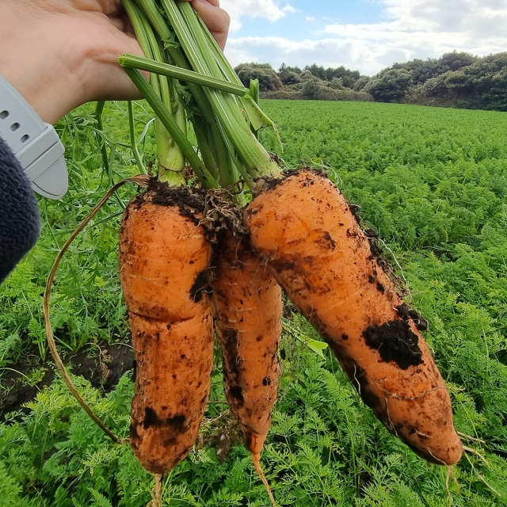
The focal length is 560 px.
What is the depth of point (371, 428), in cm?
46.4
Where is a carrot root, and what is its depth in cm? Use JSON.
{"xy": [167, 322], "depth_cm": 32.5}
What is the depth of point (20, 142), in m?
0.291
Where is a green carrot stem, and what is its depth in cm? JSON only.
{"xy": [180, 74], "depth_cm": 28.7}
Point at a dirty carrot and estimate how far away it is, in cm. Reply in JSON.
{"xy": [353, 308], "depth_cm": 31.4}
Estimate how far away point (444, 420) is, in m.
0.317
